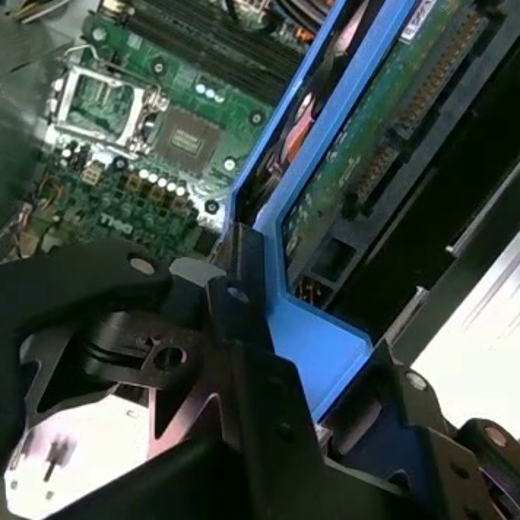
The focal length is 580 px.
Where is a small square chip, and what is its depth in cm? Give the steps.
Location: (187, 140)
Edges: (161, 129), (212, 154)
Apparent size = sqrt((212 - 161)**2 + (154 - 129)**2) = 57 px
True size ~ 4.0 cm
Depth = focal length * true size / apparent size = 580 * 4.0 / 57 = 40.7 cm
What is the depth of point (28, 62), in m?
0.31
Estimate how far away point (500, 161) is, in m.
0.11
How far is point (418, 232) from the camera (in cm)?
12.4
